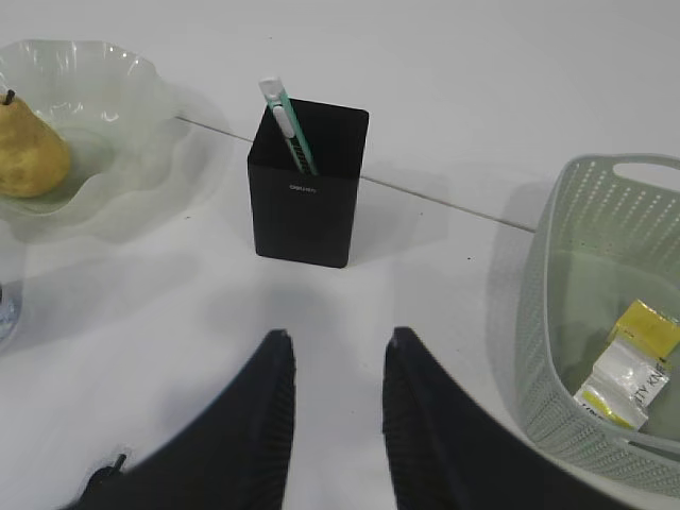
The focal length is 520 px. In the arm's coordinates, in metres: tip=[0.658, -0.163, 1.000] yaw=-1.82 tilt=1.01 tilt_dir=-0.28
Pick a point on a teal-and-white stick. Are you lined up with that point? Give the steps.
Teal-and-white stick: at (289, 133)
Where the gripper would land, going straight down: (310, 490)
Error right in the image ~ -0.021 m
Error up in the image ~ 0.235 m
Image right, in the arm's axes = (cos(yaw), sin(yaw)) = (cos(-1.82), sin(-1.82)) = (-0.247, -0.969)
Image up, in the arm's axes = (-sin(yaw), cos(yaw)) = (0.969, -0.247)
Move = error right * image right + error up * image up = -0.021 * (-0.247, -0.969) + 0.235 * (0.969, -0.247) = (0.233, -0.038) m
Goal = tip + move = (0.658, -0.163) + (0.233, -0.038) = (0.891, -0.201) m
Distance to move = sqrt(0.233**2 + (-0.038)**2) = 0.236 m
Lined up (within 0.02 m)? 0.236 >= 0.02, so no
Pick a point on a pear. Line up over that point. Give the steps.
Pear: at (30, 150)
Where the gripper would land, going straight down: (310, 490)
Error right in the image ~ -0.221 m
Error up in the image ~ 0.238 m
Image right, in the arm's axes = (cos(yaw), sin(yaw)) = (cos(-1.82), sin(-1.82)) = (-0.247, -0.969)
Image up, in the arm's axes = (-sin(yaw), cos(yaw)) = (0.969, -0.247)
Move = error right * image right + error up * image up = -0.221 * (-0.247, -0.969) + 0.238 * (0.969, -0.247) = (0.285, 0.155) m
Goal = tip + move = (0.658, -0.163) + (0.285, 0.155) = (0.943, -0.008) m
Distance to move = sqrt(0.285**2 + 0.155**2) = 0.324 m
Lined up before the move (within 0.02 m)? 0.324 >= 0.02, so no
